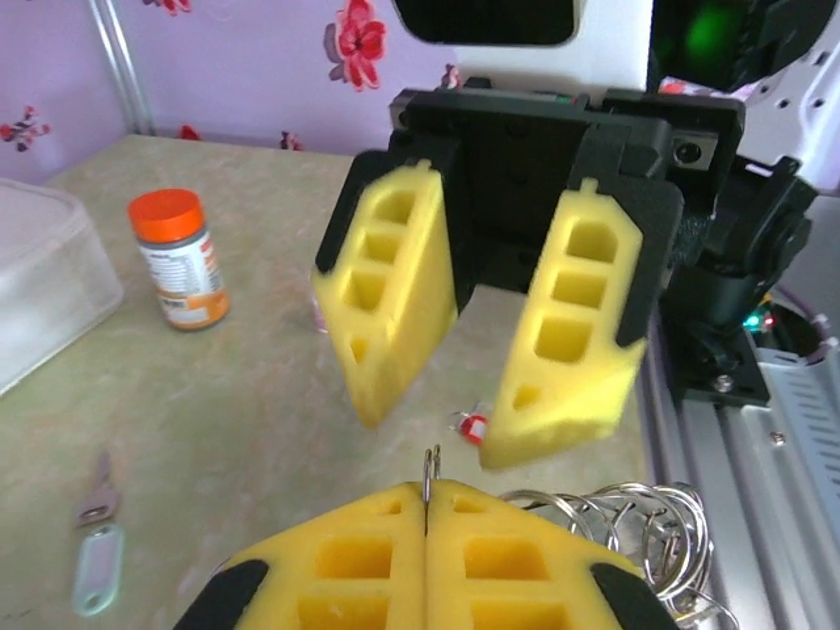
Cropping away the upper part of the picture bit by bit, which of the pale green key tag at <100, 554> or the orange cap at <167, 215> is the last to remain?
the pale green key tag
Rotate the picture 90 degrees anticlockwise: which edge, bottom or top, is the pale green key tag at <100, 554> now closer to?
bottom
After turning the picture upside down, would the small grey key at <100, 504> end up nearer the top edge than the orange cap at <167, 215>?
yes
